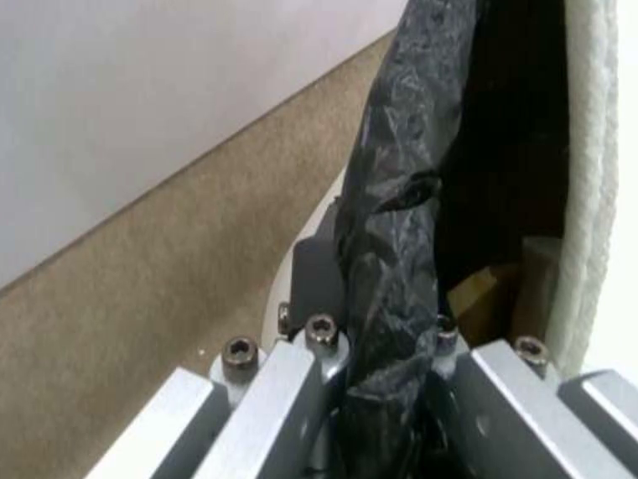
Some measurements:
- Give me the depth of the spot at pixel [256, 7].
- about 38 centimeters
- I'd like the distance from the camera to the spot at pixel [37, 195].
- about 32 centimeters
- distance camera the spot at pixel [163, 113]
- about 37 centimeters
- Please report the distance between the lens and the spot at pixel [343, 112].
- about 54 centimeters
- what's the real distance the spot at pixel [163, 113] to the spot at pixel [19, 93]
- about 11 centimeters
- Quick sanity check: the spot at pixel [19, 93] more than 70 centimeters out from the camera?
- no
